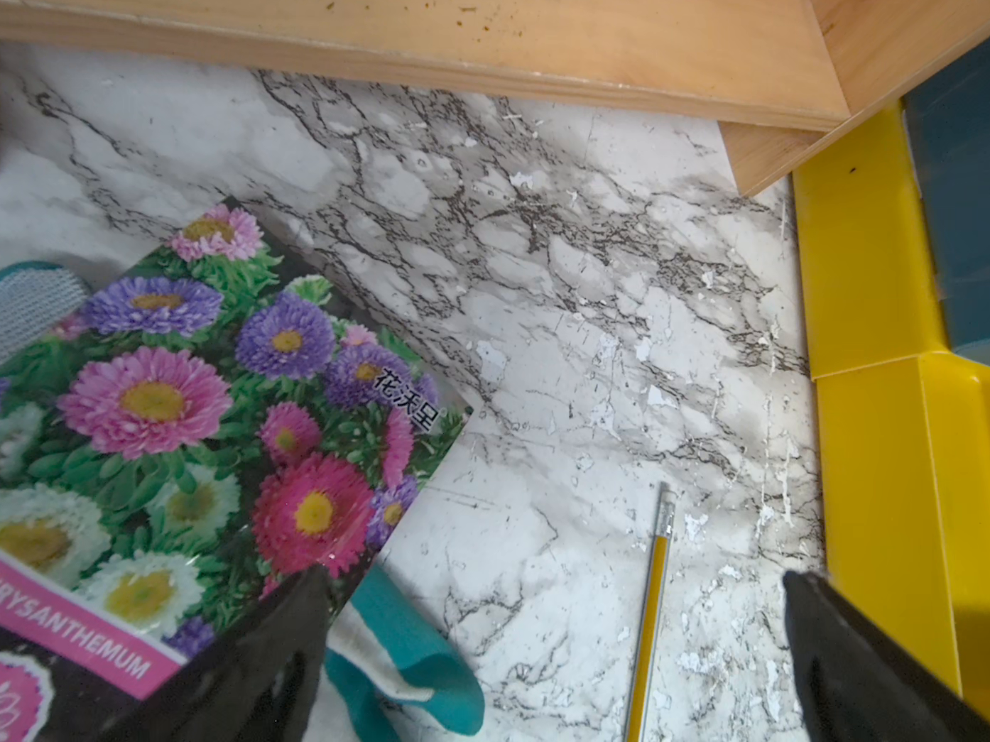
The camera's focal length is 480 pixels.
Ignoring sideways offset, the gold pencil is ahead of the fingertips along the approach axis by 10.9 centimeters.
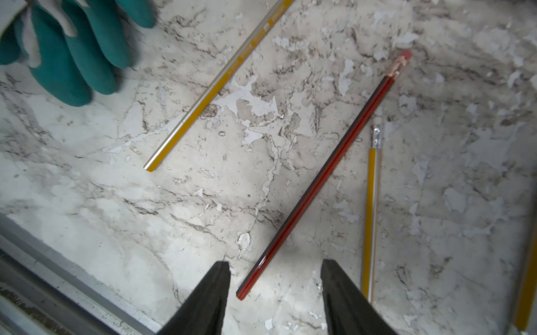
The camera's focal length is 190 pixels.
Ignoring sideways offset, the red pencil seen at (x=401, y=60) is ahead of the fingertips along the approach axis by 7.4 centimeters.
